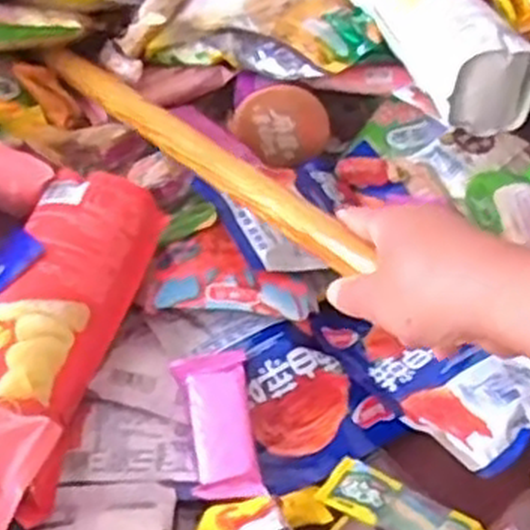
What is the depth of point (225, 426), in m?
0.504
